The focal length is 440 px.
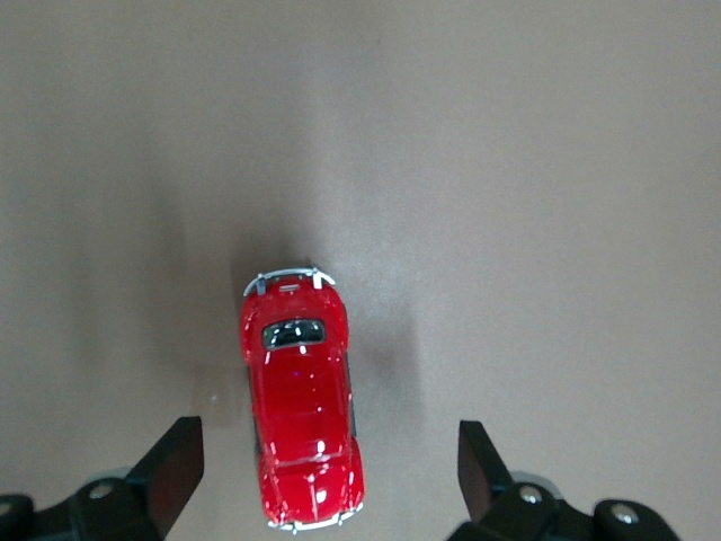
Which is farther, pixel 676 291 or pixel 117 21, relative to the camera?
pixel 676 291

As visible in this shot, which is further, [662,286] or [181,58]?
[662,286]

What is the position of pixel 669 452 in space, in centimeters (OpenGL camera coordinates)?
(17.1, -10.1, -24.1)

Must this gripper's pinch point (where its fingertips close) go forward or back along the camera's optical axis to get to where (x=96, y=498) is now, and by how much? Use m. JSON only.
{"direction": "back", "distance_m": 0.062}

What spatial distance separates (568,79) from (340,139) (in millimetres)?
123

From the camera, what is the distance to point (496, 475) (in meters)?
0.12

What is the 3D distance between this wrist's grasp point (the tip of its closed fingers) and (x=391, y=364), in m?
0.06

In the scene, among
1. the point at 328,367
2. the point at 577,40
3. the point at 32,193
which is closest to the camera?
the point at 328,367

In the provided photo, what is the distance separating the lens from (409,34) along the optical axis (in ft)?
0.68

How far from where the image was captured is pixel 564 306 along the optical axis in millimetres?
226

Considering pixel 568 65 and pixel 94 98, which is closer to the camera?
pixel 94 98

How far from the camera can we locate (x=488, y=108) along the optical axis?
0.22 metres

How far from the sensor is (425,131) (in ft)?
0.69

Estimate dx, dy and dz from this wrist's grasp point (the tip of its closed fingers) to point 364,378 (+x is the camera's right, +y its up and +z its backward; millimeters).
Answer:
(11, 9, -45)

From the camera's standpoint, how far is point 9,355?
7.18 inches

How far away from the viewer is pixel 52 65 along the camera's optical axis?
0.18 m

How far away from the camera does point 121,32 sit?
187mm

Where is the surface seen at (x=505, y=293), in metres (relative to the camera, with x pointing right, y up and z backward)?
(0.072, -0.011, -0.221)

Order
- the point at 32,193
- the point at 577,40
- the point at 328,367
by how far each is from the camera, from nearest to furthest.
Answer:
the point at 328,367
the point at 32,193
the point at 577,40

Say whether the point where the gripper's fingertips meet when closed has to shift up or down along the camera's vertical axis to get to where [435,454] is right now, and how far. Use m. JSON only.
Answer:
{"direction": "down", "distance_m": 0.031}

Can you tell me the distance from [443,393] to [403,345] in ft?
0.11

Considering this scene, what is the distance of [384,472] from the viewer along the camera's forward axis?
0.697 ft

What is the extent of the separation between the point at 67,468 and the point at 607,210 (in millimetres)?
287

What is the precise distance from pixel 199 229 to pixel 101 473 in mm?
116

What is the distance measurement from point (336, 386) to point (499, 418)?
0.10m

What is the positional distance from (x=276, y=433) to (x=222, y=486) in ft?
0.22

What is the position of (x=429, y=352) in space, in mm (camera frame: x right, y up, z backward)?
(33, -39, -215)
